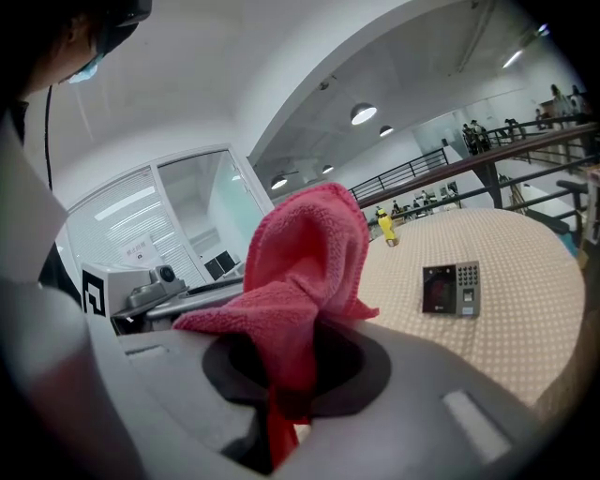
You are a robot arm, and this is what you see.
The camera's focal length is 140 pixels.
> how far is it the spot at <191, 257> to the spot at <247, 133>
I need it in m. A rough figure will do. Leave out the unit.
1.7
> How far back from the lens is the spot at <398, 253>, in m? A rough figure will do. Leave out the unit.
0.6
> From the camera, how far is the spot at <410, 159>, in m? A rough figure will do. Leave out the unit.
4.8
> Is the spot at <356, 139> nearer than 3 m to the camera or not? (yes/no)
No.
